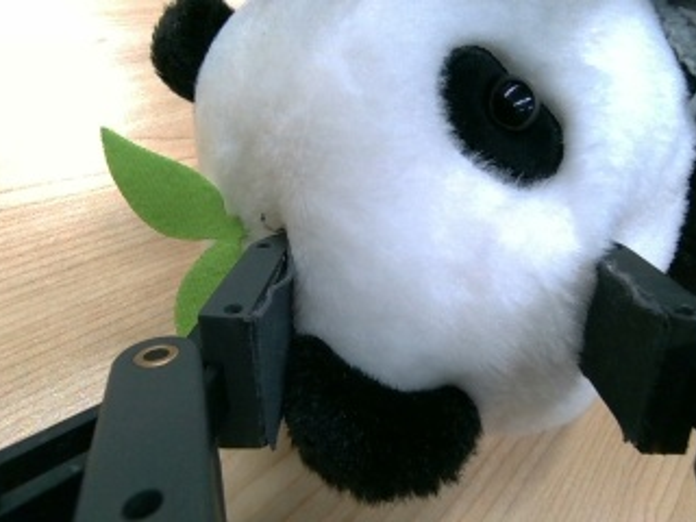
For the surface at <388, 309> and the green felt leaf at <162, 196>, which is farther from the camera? The green felt leaf at <162, 196> is more distant.
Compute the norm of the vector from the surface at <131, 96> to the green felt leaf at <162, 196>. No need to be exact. Looks like 0.10 meters.
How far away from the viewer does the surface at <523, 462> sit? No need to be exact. The camera is 0.14 meters from the surface at <523, 462>.
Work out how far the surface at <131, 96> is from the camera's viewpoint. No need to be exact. I'd estimate 0.19 meters.
